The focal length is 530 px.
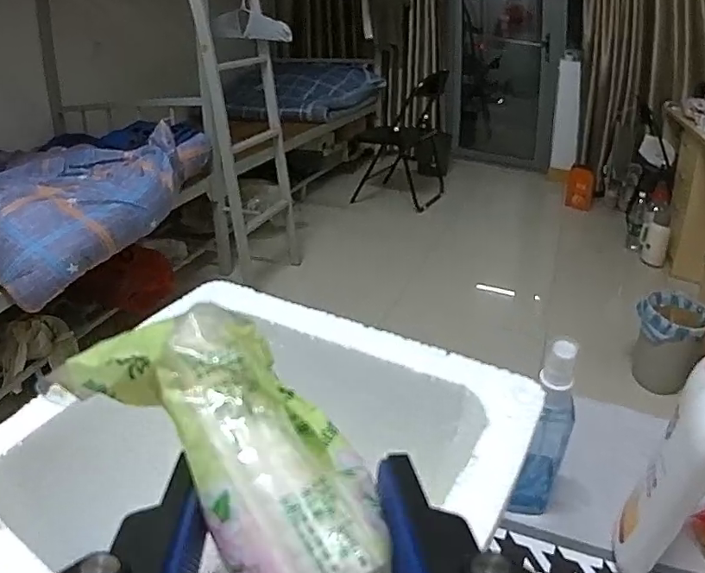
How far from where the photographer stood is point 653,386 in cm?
157.2

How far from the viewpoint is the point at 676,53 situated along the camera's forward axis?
9.111 feet

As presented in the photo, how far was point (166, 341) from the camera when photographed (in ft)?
0.34

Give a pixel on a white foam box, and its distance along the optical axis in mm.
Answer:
[7, 478], 155 mm

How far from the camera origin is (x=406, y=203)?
3014 millimetres

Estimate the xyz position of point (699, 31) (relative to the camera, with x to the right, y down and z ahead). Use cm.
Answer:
(232.9, -171.6, 264.3)

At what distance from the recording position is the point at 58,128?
223.6cm

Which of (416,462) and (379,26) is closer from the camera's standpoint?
(416,462)

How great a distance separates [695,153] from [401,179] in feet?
6.15

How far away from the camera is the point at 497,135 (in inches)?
147.87

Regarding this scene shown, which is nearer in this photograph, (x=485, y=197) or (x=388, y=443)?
(x=388, y=443)

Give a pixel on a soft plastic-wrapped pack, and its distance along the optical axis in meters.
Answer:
[271, 460], 0.093 meters

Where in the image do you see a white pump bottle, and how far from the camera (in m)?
[693, 442], 0.230 m

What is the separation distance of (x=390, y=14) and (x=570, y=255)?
1.98 metres

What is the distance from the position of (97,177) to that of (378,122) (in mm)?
2644

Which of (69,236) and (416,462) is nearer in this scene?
(416,462)

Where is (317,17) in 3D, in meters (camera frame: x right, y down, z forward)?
(-0.211, -2.028, 3.618)

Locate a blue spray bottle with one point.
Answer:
[546,434]

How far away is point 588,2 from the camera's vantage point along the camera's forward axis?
2.89 metres

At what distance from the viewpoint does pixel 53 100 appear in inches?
85.57

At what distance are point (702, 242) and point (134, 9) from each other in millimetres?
3204
